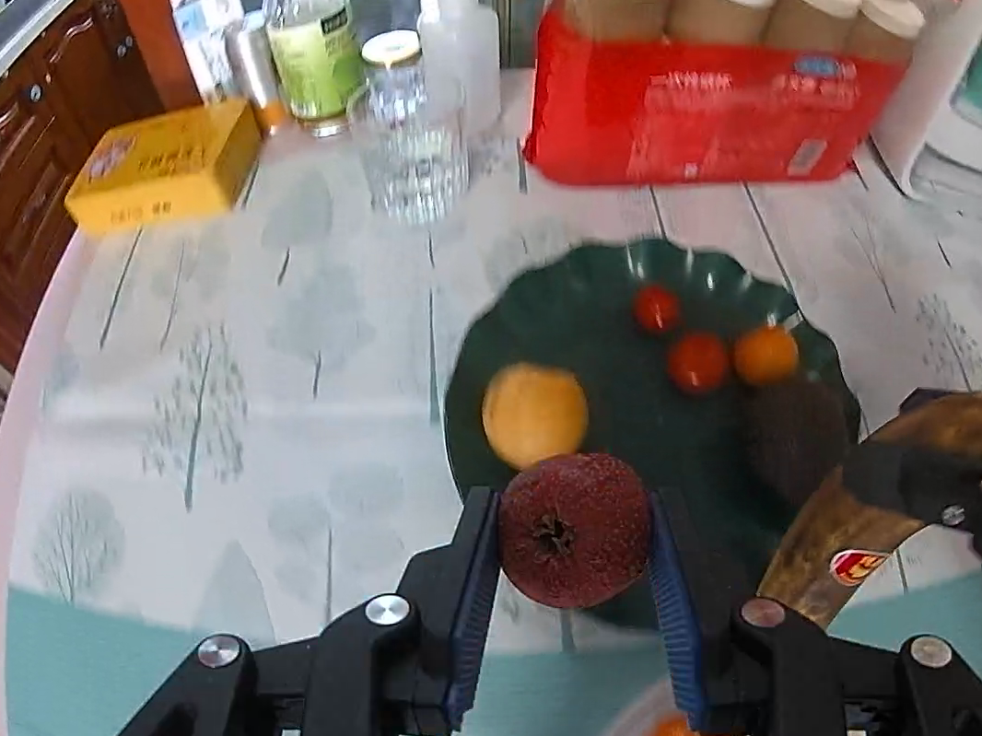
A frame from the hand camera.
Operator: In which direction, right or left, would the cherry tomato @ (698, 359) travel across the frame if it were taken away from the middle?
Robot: right
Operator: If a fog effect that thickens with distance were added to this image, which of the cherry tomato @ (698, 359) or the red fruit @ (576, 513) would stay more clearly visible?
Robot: the red fruit
